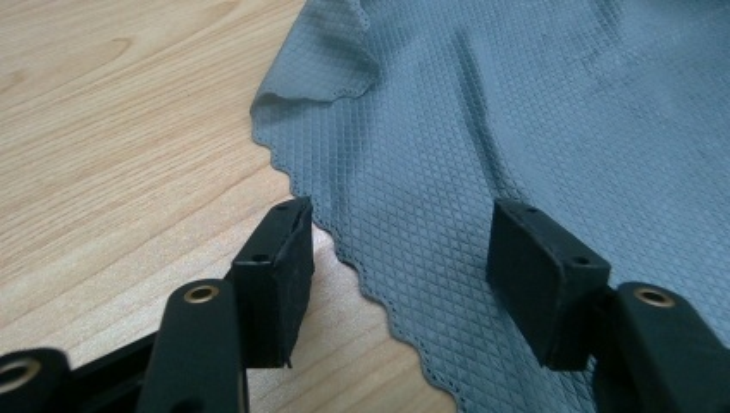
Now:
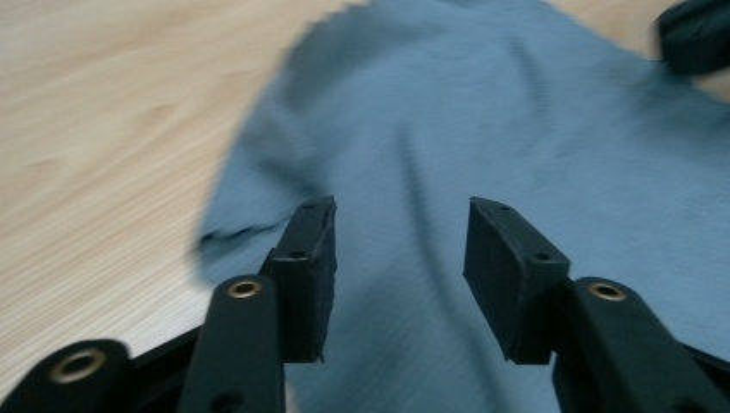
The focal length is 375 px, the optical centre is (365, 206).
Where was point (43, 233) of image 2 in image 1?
[118, 92]
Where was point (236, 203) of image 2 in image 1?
[295, 81]
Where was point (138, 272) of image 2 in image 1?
[200, 128]
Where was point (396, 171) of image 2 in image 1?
[453, 66]
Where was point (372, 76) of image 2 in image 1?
out of view
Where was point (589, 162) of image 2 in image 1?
[659, 72]
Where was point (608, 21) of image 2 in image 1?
out of view
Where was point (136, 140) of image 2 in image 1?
[204, 26]
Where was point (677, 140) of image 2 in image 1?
out of view
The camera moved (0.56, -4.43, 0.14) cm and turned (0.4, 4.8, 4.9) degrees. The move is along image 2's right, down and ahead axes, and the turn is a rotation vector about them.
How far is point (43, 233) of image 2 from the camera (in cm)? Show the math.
Match in image 1: (118, 92)
Lens distortion: small
With the camera's turn undone = (118, 92) rotated by (-0.4, -4.8, -4.9) degrees = (61, 112)
Shift in y = 112 - 233 = -121 px
Pixels from centre = 112 - 206 = -94 px
Depth = (focal length · move down - pixels from centre · move ahead) / shift = (375 · (-4.43) - (-94) · 0.14) / (-121) = (-1661.25 - (-13.16)) / (-121) = -1648.09 / (-121) = 13.6 cm
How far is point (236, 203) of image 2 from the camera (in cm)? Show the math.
Match in image 1: (295, 81)
Lens distortion: small
With the camera's turn undone = (295, 81) rotated by (-0.4, -4.8, -4.9) degrees = (252, 89)
Shift in y = 89 - 203 = -114 px
Pixels from centre = 89 - 206 = -117 px
Depth = (focal length · move down - pixels from centre · move ahead) / shift = (375 · (-4.43) - (-117) · 0.14) / (-114) = (-1661.25 - (-16.38)) / (-114) = -1644.87 / (-114) = 14.4 cm
